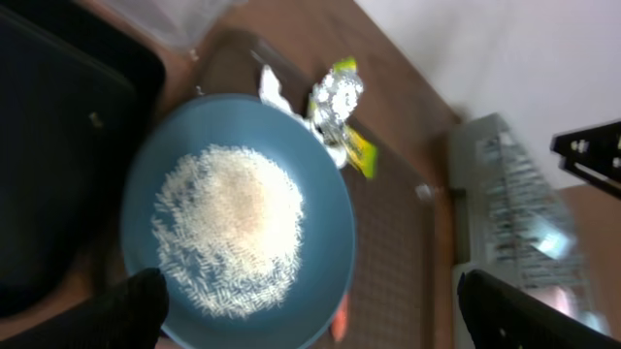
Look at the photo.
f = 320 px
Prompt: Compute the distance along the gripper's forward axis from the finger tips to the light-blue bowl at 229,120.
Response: It's 7.6 inches.

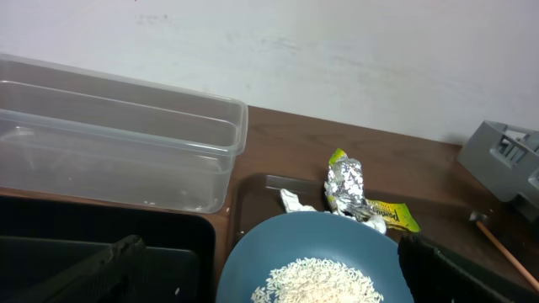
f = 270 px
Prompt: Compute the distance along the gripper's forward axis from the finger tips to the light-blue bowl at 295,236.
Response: It's 5.8 inches.

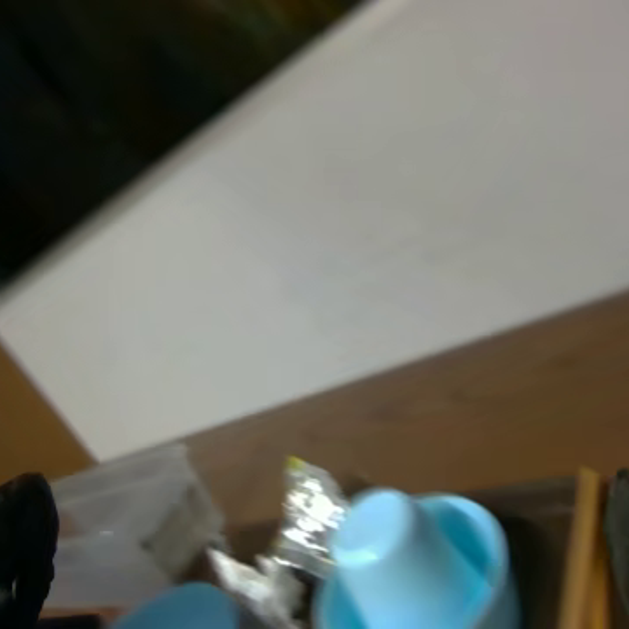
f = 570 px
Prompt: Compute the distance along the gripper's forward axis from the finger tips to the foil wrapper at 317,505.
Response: It's 11.3 inches.

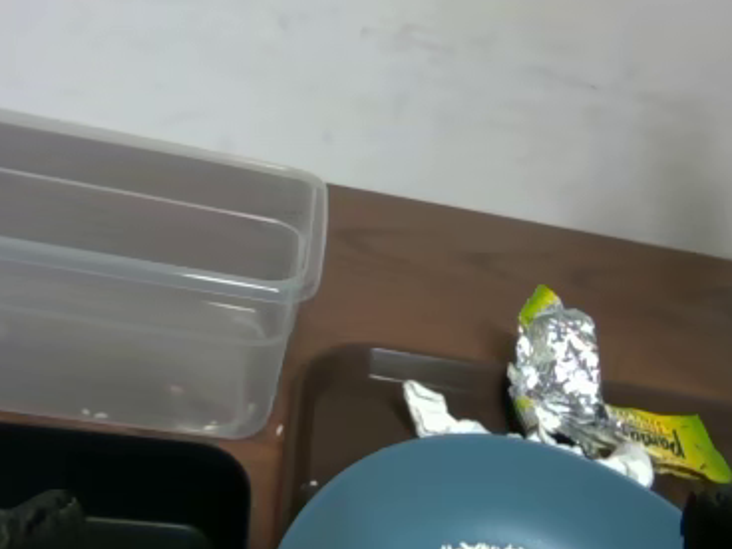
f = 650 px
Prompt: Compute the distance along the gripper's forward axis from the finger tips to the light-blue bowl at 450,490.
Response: It's 5.8 inches.

